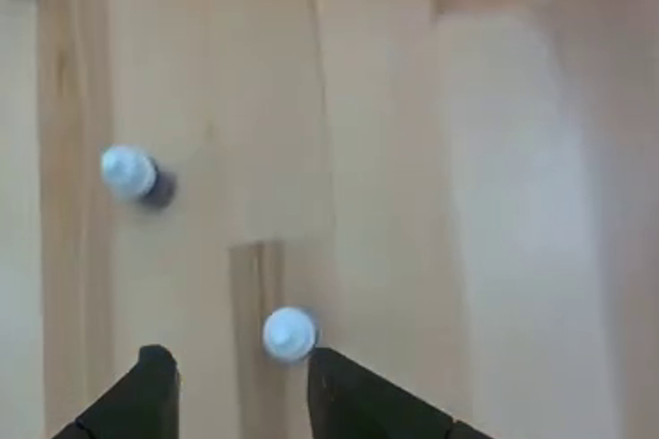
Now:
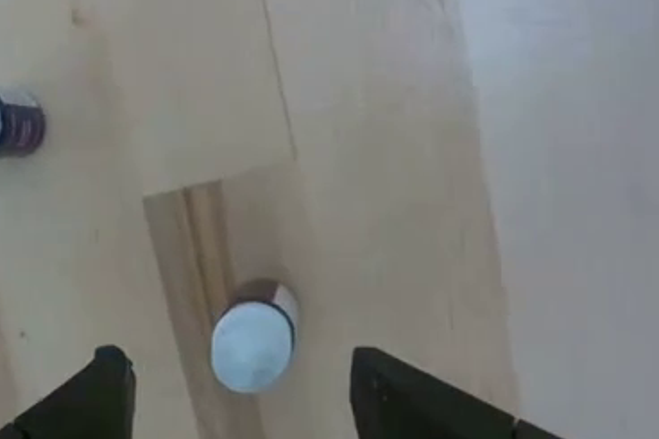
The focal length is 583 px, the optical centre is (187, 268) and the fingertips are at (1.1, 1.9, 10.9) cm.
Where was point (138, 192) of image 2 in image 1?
[227, 241]
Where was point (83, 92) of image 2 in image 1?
[205, 174]
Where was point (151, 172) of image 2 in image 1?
[238, 228]
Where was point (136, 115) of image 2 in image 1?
[236, 192]
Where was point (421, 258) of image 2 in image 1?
[412, 313]
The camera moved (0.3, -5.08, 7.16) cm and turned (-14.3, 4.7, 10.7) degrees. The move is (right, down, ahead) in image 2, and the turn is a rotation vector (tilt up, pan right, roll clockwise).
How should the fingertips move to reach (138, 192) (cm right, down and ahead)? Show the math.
Same point in image 1: (227, 241)
Lens distortion: small
Without the rotation = (227, 241) rotated by (14.3, -4.7, -10.7) degrees = (160, 88)
Parallax in y = 88 - 192 = -104 px
Pixels from centre = 88 - 268 = -180 px
Depth = (focal length × move down - pixels from centre × move ahead) / parallax = (583 × (-5.08) - (-180) × 7.16) / (-104) = (-2961.64 - (-1288.8)) / (-104) = -1672.84 / (-104) = 16.1 cm
Right of the camera = (x - centre x) × depth / focal length = (138 - 187) × 16.1 / 583 = -1.4 cm
Down from the camera = (y - centre y) × depth / focal length = (192 - 268) × 16.1 / 583 = -2.1 cm
From the fingertips = (right, down, depth) - fingertips = (-1.4, -2.1, 16.1) - (1.1, 1.9, 10.9) = (-2.5, -4.0, 5.2) cm
Would closing now pinch that exact spot? no
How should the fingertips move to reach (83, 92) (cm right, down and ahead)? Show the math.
Same point in image 1: (205, 174)
Lens distortion: small
Without the rotation = (205, 174) rotated by (14.3, -4.7, -10.7) degrees = (123, 18)
Parallax in y = 18 - 92 = -74 px
Pixels from centre = 18 - 268 = -250 px
Depth = (focal length × move down - pixels from centre × move ahead) / parallax = (583 × (-5.08) - (-250) × 7.16) / (-74) = (-2961.64 - (-1790)) / (-74) = -1171.64 / (-74) = 15.8 cm
Right of the camera = (x - centre x) × depth / focal length = (83 - 187) × 15.8 / 583 = -2.8 cm
Down from the camera = (y - centre y) × depth / focal length = (92 - 268) × 15.8 / 583 = -4.8 cm
From the fingertips = (right, down, depth) - fingertips = (-2.8, -4.8, 15.8) - (1.1, 1.9, 10.9) = (-3.9, -6.7, 4.9) cm
Would closing now pinch that exact spot? no
